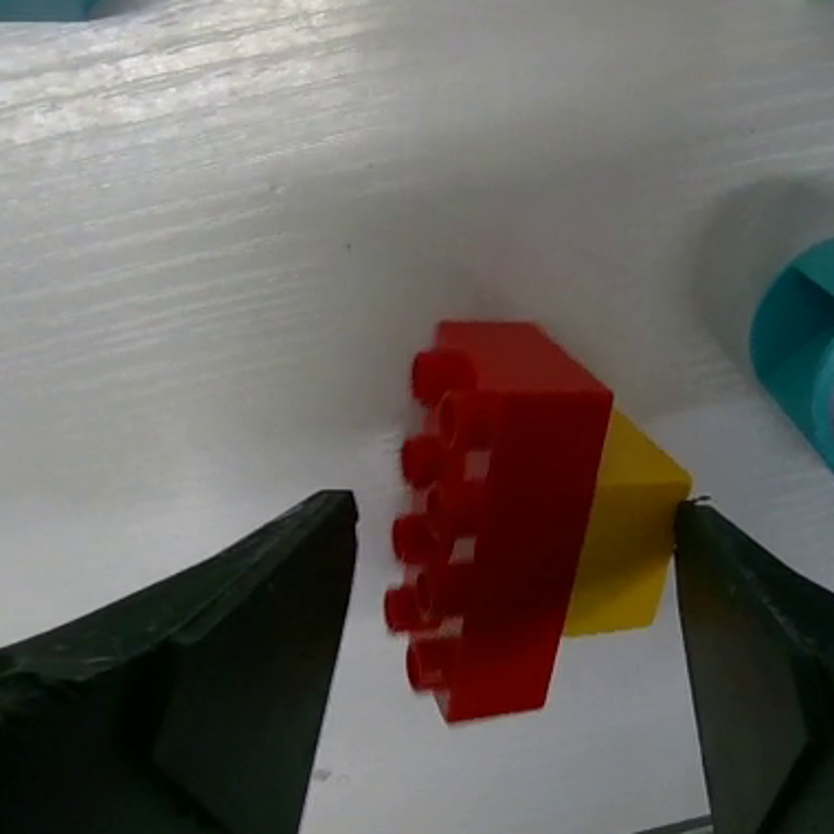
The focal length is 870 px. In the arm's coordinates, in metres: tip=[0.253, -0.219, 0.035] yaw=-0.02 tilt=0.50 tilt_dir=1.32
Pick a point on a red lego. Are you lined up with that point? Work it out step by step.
Red lego: at (503, 459)
Where the gripper would land: (509, 518)
Gap right in the picture: about -0.002 m
Gap up in the picture: about 0.019 m
Picture right, in the arm's axes = (cos(yaw), sin(yaw)) = (cos(-0.02), sin(-0.02)) = (1.000, -0.020)
Picture up, in the arm's axes = (-sin(yaw), cos(yaw)) = (0.020, 1.000)
Move = gap right * picture right + gap up * picture up = -0.002 * (1.000, -0.020) + 0.019 * (0.020, 1.000) = (-0.002, 0.019) m
Target = tip + move = (0.253, -0.219) + (-0.002, 0.019) = (0.251, -0.200) m
Distance to move = sqrt((-0.002)^2 + 0.019^2) = 0.019 m
Lined up (within 0.02 m)? 0.019 < 0.02, so yes
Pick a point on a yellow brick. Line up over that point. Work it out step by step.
Yellow brick: at (624, 562)
Where the gripper would land: (509, 518)
Gap right in the picture: about 0.018 m
Gap up in the picture: about -0.005 m
Picture right, in the arm's axes = (cos(yaw), sin(yaw)) = (cos(-0.02), sin(-0.02)) = (1.000, -0.020)
Picture up, in the arm's axes = (-sin(yaw), cos(yaw)) = (0.020, 1.000)
Move = gap right * picture right + gap up * picture up = 0.018 * (1.000, -0.020) + (-0.005) * (0.020, 1.000) = (0.018, -0.005) m
Target = tip + move = (0.253, -0.219) + (0.018, -0.005) = (0.271, -0.224) m
Distance to move = sqrt(0.018^2 + (-0.005)^2) = 0.019 m
Lined up before moving (within 0.02 m)? 0.019 < 0.02, so yes
